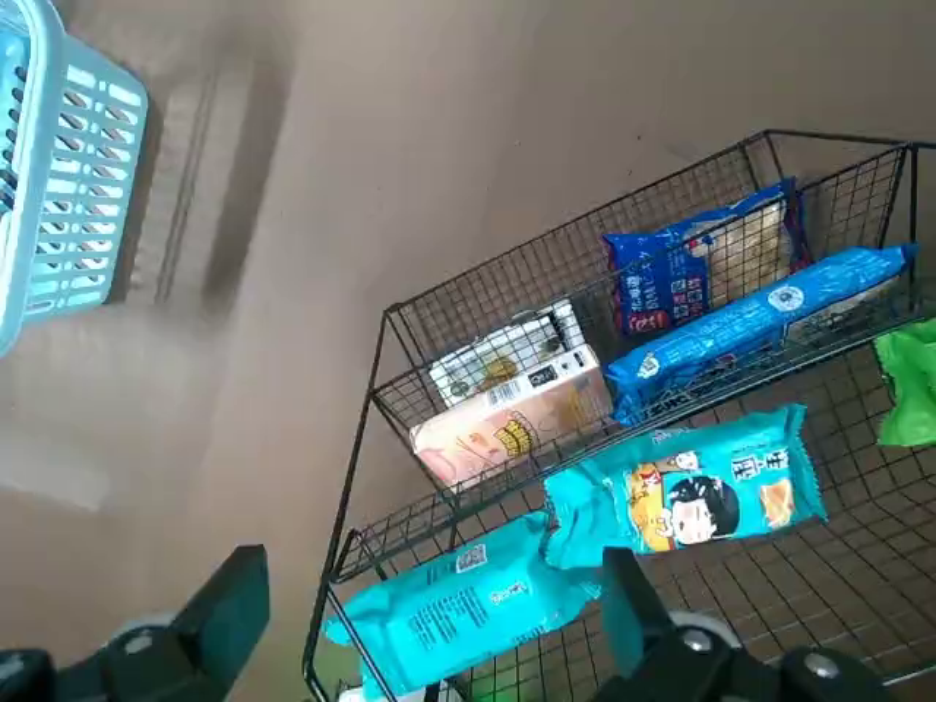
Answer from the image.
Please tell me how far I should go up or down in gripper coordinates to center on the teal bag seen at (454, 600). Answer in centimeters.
down by 6.9
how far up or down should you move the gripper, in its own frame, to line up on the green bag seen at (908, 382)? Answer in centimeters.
up by 3.3
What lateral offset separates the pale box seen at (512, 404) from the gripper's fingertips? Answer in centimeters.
right by 3.9
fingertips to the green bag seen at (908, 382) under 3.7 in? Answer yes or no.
no
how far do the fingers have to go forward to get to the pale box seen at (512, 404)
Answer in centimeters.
26.9
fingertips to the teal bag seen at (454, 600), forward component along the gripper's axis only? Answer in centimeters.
9.3
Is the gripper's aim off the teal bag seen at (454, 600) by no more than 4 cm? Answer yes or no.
no
